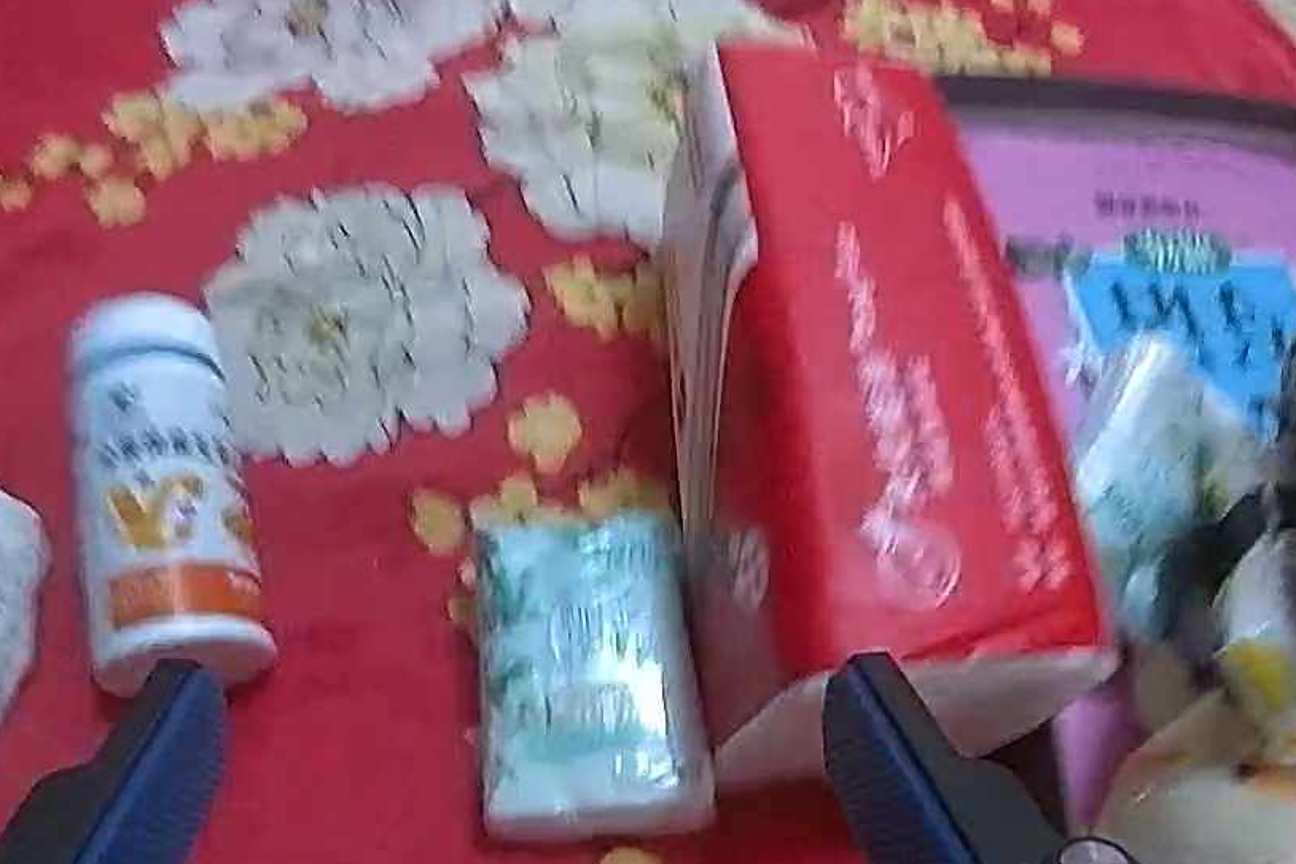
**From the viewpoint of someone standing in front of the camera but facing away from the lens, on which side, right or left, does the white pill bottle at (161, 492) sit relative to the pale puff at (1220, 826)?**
Left

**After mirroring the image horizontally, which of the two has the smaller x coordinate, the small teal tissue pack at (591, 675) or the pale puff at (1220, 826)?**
The pale puff

